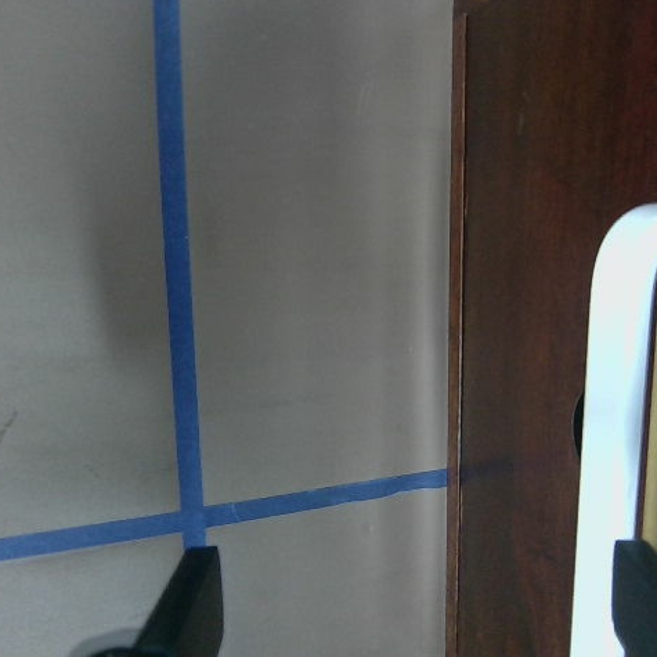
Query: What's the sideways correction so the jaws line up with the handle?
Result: Something like 53 mm right.
